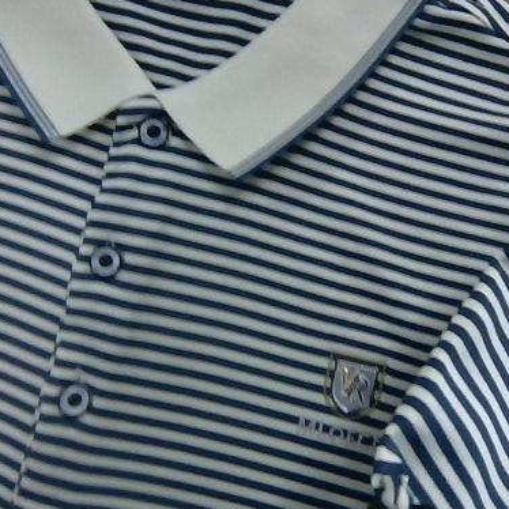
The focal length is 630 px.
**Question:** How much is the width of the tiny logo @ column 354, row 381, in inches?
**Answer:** roughly 0.8in

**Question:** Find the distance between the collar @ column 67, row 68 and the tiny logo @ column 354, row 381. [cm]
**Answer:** About 15.7cm.

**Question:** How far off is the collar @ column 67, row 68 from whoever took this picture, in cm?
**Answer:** Close to 23.6cm.

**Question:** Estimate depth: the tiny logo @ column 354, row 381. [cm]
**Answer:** Approximately 22.5cm.

